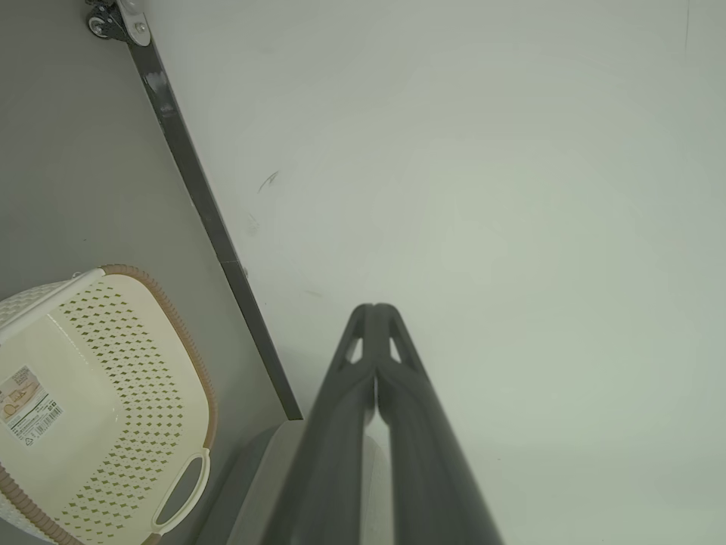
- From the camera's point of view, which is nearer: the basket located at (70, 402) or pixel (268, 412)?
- The nearer one is the basket located at (70, 402).
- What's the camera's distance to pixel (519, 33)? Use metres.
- Depth: 0.513 m.
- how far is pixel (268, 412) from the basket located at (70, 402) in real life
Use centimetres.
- roughly 54.5 cm
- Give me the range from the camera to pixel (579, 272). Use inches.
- About 27.0 in from the camera.
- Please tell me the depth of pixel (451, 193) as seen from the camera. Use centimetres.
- It's 65.7 cm away.
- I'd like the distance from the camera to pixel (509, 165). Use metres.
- Estimated at 0.612 m.
